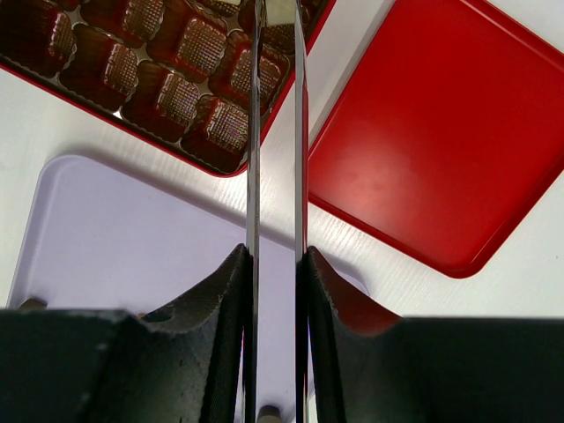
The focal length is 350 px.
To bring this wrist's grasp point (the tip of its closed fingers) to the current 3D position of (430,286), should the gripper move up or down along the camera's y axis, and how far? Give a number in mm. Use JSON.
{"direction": "down", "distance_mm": 53}

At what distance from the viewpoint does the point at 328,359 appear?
7.2 cm

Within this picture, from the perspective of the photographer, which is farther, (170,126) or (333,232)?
(333,232)

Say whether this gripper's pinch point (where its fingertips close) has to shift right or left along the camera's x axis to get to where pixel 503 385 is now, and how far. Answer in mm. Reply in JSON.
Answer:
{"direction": "right", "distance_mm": 22}

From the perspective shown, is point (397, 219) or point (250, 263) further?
point (397, 219)

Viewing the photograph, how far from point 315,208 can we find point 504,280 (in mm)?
193

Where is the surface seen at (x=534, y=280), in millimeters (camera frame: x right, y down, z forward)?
(236, 65, 320)

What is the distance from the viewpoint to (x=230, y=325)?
88mm

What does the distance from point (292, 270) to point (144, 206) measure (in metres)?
0.142

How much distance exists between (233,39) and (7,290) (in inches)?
12.44

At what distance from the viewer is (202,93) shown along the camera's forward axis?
10.29 inches

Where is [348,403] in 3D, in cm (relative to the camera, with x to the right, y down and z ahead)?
(1.2, 3.5, 6.2)

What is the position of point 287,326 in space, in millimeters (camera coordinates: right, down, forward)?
(4, 113, 337)

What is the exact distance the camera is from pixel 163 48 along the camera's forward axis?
245mm

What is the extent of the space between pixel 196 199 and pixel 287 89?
13.1 centimetres

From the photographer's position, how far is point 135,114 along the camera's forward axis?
237 millimetres

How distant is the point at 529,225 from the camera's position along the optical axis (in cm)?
30.1

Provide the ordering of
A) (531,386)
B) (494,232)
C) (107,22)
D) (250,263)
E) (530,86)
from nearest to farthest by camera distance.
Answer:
(531,386) → (250,263) → (107,22) → (530,86) → (494,232)

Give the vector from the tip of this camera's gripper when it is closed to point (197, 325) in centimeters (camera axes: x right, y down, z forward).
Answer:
(-1.4, 0.4, -8.3)

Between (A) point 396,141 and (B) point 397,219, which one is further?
(B) point 397,219

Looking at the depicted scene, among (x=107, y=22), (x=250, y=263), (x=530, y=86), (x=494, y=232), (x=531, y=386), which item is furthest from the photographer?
(x=494, y=232)

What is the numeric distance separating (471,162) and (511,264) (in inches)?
4.35

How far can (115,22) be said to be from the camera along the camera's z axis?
9.21 inches

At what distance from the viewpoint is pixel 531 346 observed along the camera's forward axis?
3.2 cm

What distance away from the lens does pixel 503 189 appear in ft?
0.948

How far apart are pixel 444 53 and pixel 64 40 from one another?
28.1 centimetres

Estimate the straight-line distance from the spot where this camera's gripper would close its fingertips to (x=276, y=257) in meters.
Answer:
0.165
